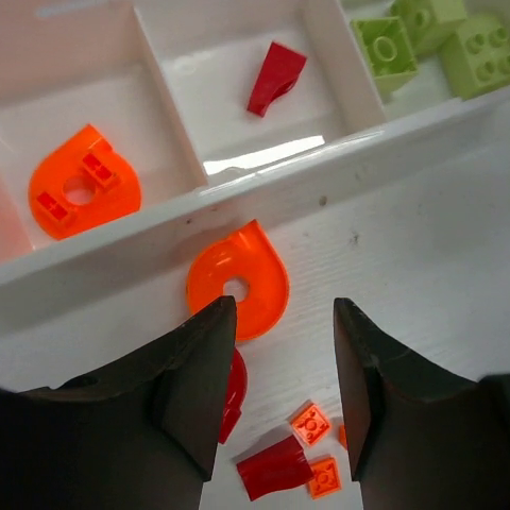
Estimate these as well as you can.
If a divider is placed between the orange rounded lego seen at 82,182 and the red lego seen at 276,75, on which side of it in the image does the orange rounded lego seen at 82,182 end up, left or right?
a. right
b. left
b
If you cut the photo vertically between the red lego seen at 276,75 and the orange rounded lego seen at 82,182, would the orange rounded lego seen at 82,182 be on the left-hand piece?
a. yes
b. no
a
